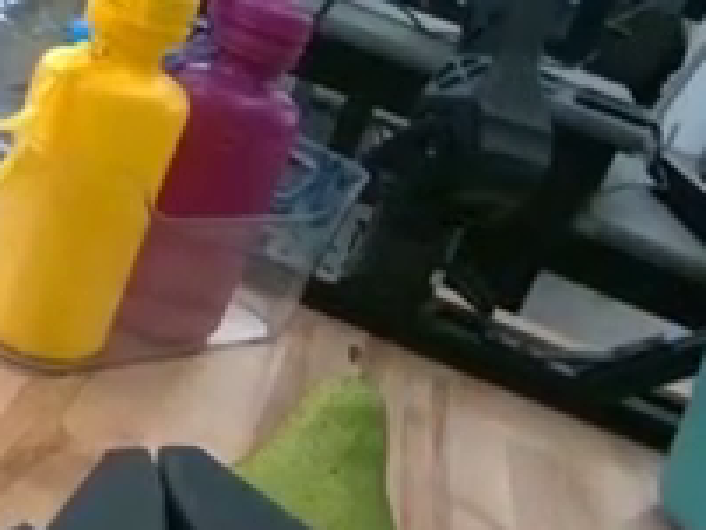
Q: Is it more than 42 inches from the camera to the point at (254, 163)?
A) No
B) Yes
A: A) No
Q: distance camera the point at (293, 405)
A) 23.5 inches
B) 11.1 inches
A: A) 23.5 inches
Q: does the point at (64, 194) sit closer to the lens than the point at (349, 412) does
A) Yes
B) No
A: B) No
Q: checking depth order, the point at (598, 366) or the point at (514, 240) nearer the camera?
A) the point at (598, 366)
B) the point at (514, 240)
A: A) the point at (598, 366)
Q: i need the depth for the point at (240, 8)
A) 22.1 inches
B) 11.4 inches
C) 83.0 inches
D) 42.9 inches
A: A) 22.1 inches
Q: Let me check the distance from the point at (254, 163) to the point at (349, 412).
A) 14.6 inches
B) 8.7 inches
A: B) 8.7 inches
